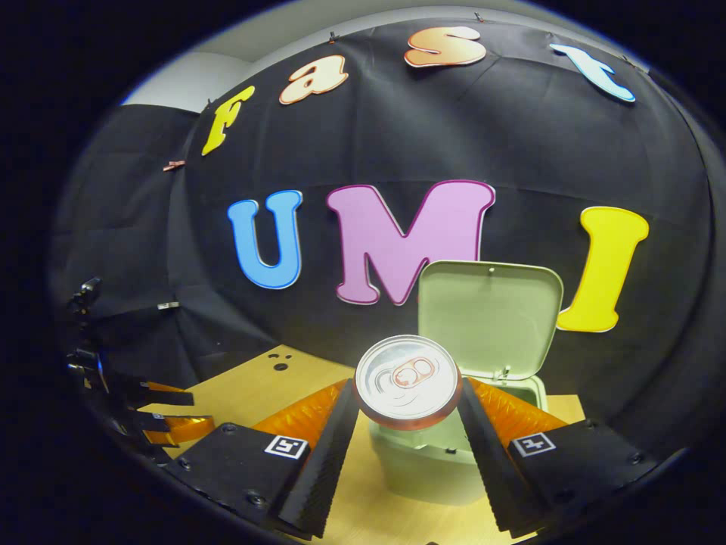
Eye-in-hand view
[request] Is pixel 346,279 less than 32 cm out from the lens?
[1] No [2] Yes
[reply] 1
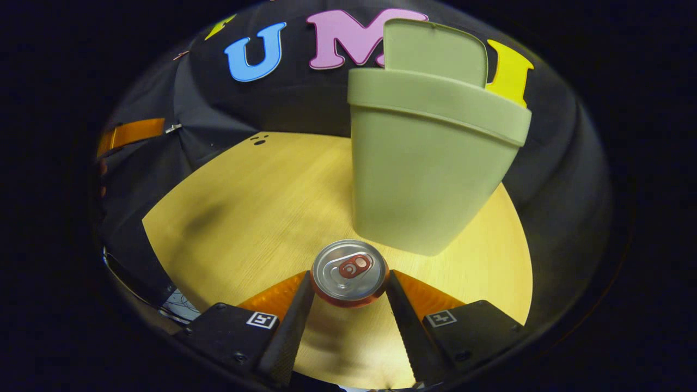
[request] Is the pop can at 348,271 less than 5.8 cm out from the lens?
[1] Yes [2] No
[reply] 2
